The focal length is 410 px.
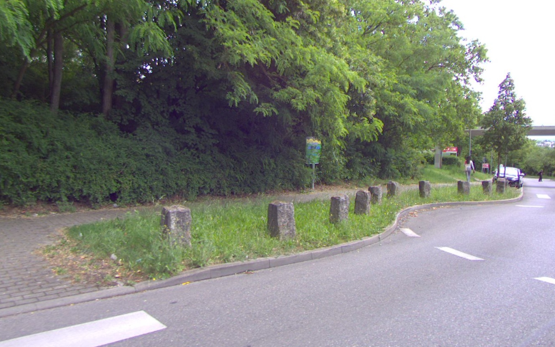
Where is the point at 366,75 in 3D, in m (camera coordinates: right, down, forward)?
(2.51, -2.68, 11.88)

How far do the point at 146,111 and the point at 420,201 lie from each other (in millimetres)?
9083

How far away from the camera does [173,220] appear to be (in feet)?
17.7

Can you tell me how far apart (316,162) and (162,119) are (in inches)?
301

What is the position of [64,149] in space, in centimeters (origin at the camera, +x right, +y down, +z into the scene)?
(-447, -48, 818)

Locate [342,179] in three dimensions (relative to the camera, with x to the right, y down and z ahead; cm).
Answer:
(295, 26, 1914)

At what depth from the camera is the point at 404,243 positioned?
7.70m

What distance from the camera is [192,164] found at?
35.0 feet

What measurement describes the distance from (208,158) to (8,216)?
205 inches

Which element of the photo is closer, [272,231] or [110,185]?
[272,231]

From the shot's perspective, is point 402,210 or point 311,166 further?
point 311,166

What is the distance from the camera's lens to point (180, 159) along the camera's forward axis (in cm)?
1047

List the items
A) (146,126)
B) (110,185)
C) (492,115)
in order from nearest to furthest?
(110,185), (146,126), (492,115)

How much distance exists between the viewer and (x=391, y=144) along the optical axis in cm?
2344

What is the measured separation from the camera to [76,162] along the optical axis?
8.18 m

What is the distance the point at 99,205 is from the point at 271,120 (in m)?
6.75

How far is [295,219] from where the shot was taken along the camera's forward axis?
780cm

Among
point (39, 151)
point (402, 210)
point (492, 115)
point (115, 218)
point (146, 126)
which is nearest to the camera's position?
point (115, 218)

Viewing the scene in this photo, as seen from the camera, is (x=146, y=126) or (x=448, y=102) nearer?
(x=146, y=126)

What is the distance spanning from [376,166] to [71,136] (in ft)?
54.8

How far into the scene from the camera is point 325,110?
10.2 m

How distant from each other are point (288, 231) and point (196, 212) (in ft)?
5.98

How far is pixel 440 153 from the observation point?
52.4m
